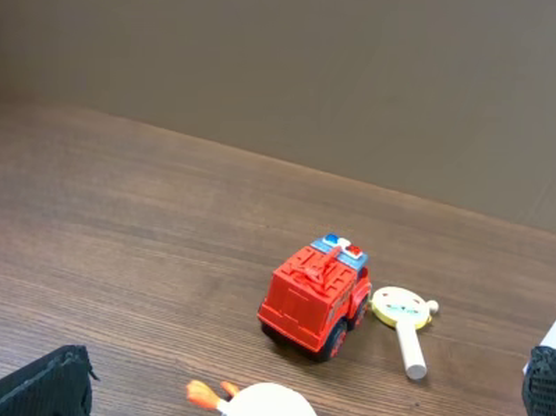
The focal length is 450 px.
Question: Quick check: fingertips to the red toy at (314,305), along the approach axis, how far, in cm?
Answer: 17 cm

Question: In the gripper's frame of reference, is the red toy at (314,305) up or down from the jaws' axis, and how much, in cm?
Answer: down: 12 cm

